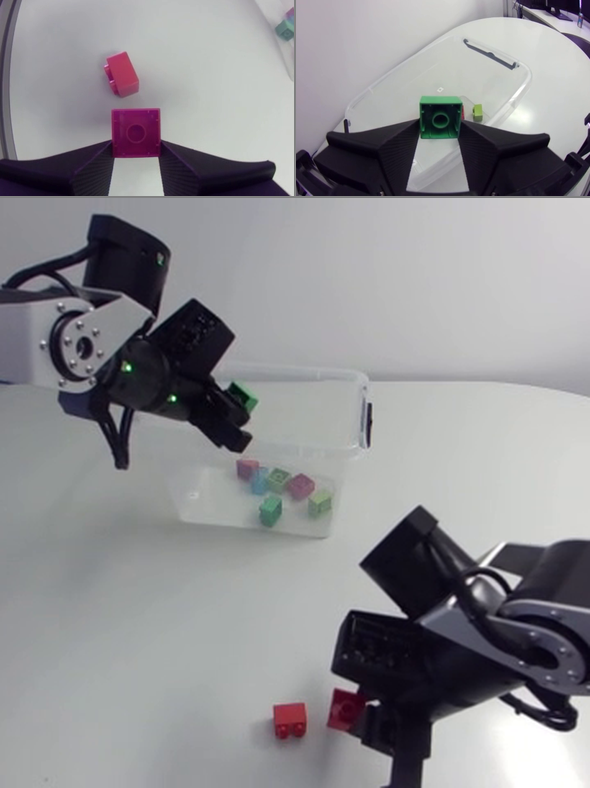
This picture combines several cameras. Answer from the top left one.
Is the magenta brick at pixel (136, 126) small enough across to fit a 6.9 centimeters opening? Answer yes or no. Yes.
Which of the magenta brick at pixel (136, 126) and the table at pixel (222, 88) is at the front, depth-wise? The magenta brick.
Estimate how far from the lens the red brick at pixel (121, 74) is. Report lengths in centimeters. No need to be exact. 13 centimeters.
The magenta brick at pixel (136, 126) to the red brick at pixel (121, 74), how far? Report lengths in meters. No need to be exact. 0.05 meters.
